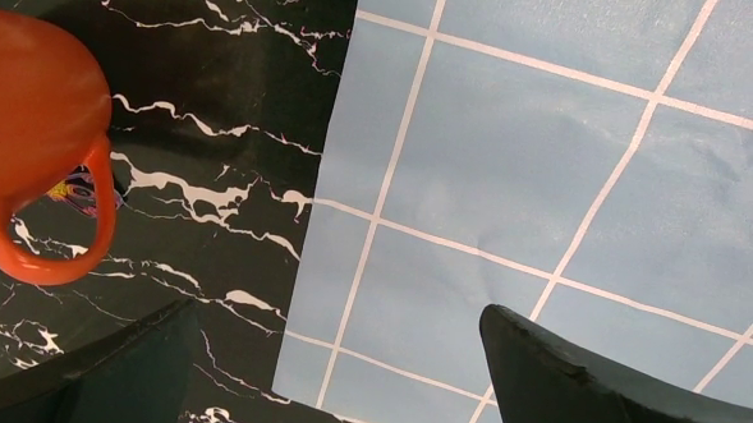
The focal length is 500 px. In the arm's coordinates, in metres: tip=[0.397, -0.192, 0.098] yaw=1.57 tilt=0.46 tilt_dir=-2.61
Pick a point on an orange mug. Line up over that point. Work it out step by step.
Orange mug: at (21, 88)
Going straight down, the gripper lands at: (387, 210)
Offset right in the image ≈ -0.128 m
Offset up in the image ≈ 0.054 m
Image right, in the arm's axes = (cos(yaw), sin(yaw)) = (cos(1.57), sin(1.57)) = (0.001, 1.000)
Image up, in the arm's axes = (-sin(yaw), cos(yaw)) = (-1.000, 0.001)
Move = offset right × image right + offset up × image up = -0.128 × (0.001, 1.000) + 0.054 × (-1.000, 0.001) = (-0.054, -0.128) m
Goal = tip + move = (0.397, -0.192) + (-0.054, -0.128) = (0.343, -0.320) m
Length of the move = √((-0.054)² + (-0.128)²) = 0.139 m
Lined up before the move (within 0.02 m)? 0.139 ≥ 0.02, so no
